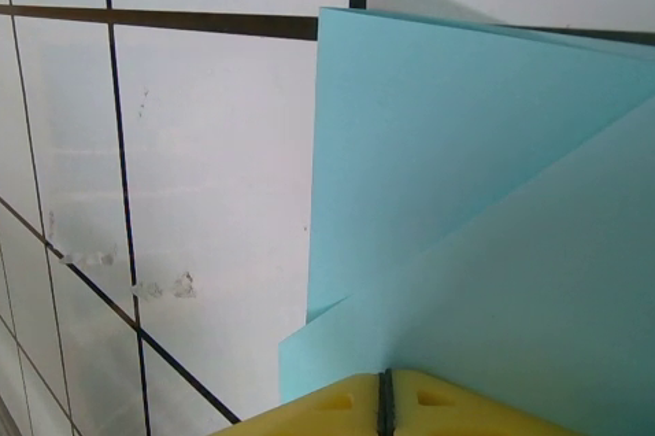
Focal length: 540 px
(1) What left/right and up/down correction puts the blue paper at column 631, row 294 dead ahead of the jaws?
Solution: Shift 1.1 inches to the right and 1.4 inches up.
(2) What's the depth of the blue paper at column 631, row 294 in this frame?
Solution: About 2.4 inches from the camera.
